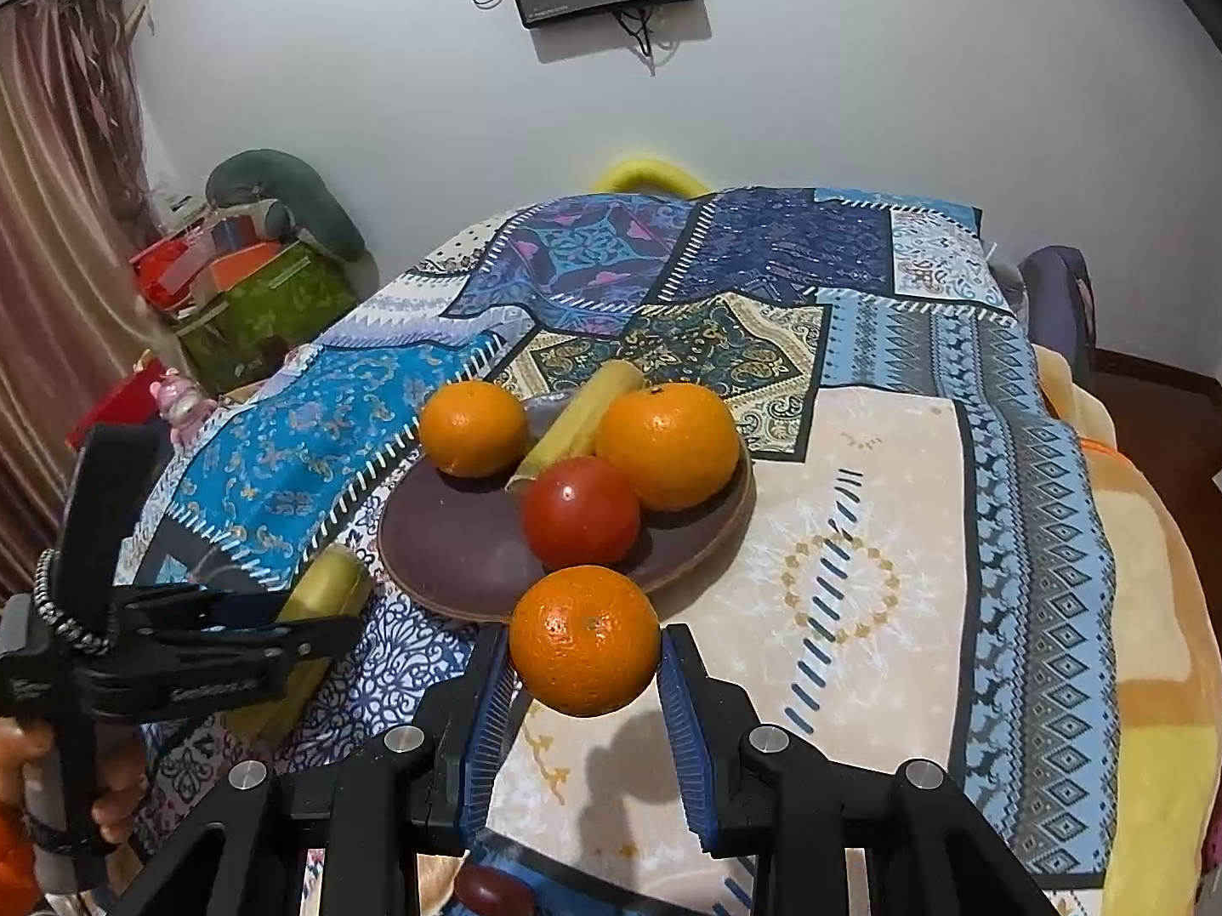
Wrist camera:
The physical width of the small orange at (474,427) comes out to 0.062 m.
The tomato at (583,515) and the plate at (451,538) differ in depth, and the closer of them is the tomato.
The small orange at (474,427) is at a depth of 0.278 m.
